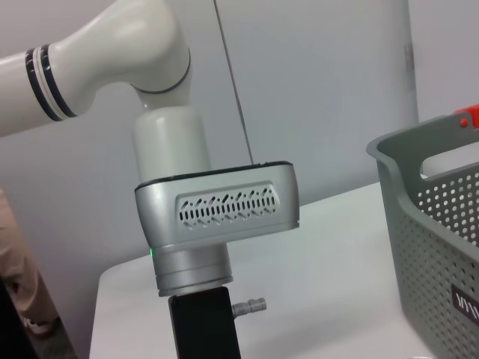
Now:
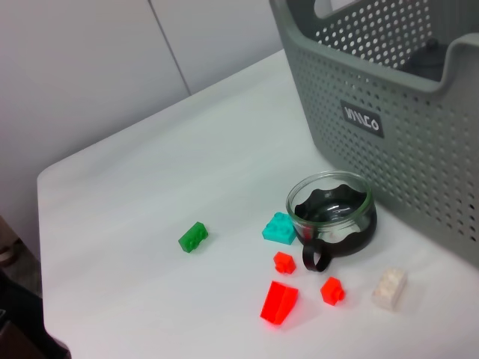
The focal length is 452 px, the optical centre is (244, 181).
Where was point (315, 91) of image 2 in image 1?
[417, 262]
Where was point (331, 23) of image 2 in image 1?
[435, 186]
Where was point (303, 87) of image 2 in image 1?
[402, 251]
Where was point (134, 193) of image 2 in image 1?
hidden
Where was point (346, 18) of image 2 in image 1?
[452, 183]
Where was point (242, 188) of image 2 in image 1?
[315, 343]
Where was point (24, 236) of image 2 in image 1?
[71, 330]
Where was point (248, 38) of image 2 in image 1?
[331, 170]
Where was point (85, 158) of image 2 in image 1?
[151, 264]
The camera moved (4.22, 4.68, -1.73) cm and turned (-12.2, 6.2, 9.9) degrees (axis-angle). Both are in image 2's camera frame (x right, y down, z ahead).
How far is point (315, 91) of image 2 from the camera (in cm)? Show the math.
In image 1: (417, 262)
Lens distortion: small
With the camera's turn undone = (417, 262) rotated by (12.2, -6.2, -9.9) degrees = (364, 139)
Shift in x = 364 − 315 = 49 px
Pixels from centre = 364 − 244 = 120 px
Depth = (focal length × move right − pixels from centre × move ahead) / shift = (452 × 4.22 − 120 × (-1.73)) / 49 = (1907.44 − (-207.6)) / 49 = 2115.04 / 49 = 43.2 cm
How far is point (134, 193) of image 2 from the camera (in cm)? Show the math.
In image 1: hidden, so can't triangulate
Estimated depth ≈ 61.0 cm
